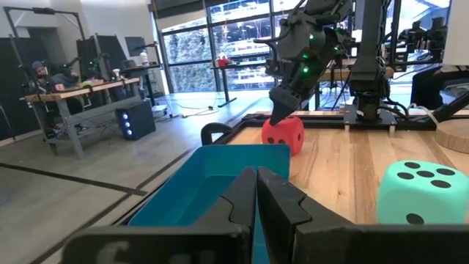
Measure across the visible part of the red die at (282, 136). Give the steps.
Physical size ≈ 10.0 cm
Endpoints: (261, 136), (303, 136)
Size in the image = 303 - 261 = 42 px
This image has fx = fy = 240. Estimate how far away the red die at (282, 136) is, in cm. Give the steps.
Depth = focal length × physical size / size in the image = 240 × 10.0 / 42 = 57.1 cm
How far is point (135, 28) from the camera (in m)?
4.635
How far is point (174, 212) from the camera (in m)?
0.381
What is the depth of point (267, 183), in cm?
8.6
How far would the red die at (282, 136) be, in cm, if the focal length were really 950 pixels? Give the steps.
Depth = focal length × physical size / size in the image = 950 × 10.0 / 42 = 226.2 cm
